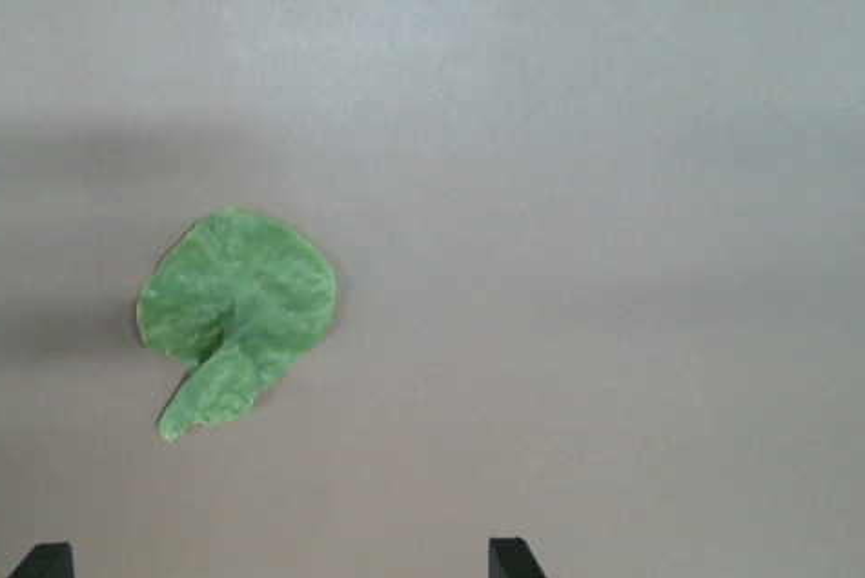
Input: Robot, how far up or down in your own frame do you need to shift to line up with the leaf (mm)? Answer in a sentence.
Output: Go 26 mm up.
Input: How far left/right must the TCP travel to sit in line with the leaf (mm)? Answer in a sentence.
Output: That's 40 mm left.
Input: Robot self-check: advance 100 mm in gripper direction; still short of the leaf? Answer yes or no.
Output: Yes
